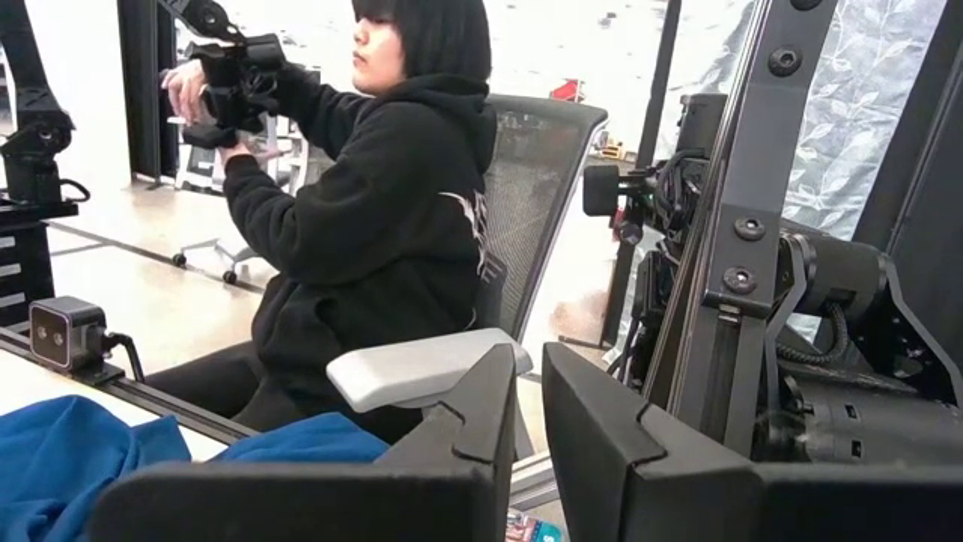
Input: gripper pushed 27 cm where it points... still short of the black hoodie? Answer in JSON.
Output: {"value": true}
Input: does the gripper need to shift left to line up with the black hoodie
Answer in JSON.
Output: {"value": true}
